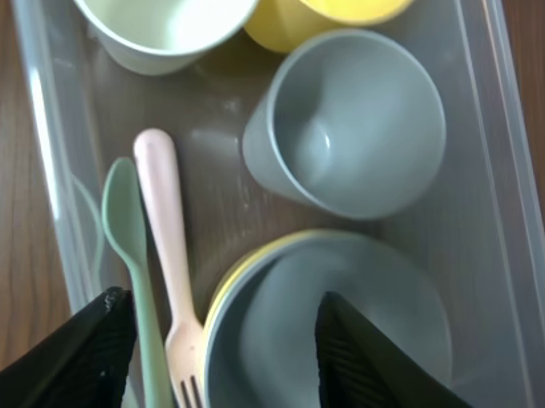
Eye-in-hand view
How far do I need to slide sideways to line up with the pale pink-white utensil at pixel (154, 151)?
left by 3.6cm

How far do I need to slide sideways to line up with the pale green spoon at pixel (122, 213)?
left by 5.3cm

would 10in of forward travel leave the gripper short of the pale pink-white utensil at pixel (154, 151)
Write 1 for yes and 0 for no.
0

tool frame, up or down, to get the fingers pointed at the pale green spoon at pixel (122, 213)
down

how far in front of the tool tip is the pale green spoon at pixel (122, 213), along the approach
approximately 12.8cm

